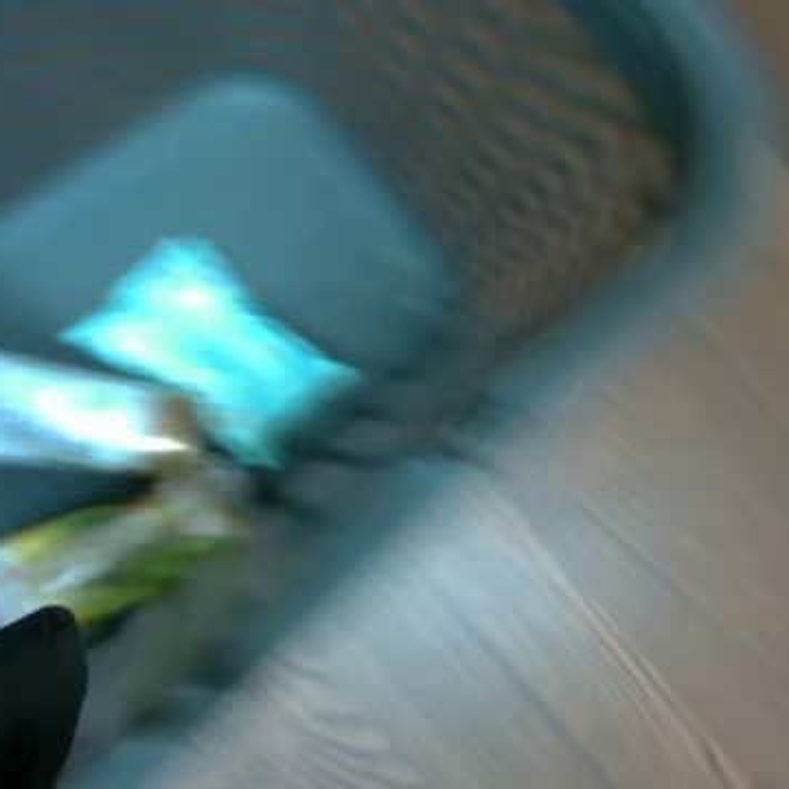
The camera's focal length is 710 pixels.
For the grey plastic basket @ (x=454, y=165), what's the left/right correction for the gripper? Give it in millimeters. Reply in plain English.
With respect to the gripper tips, the lateral displacement of the grey plastic basket is 4 mm right.

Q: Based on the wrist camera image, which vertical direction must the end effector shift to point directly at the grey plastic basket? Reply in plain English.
For the fingers to point right at the grey plastic basket, the wrist-cam view says move up.

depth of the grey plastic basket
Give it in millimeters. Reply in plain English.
The z-distance from the camera to the grey plastic basket is 382 mm.

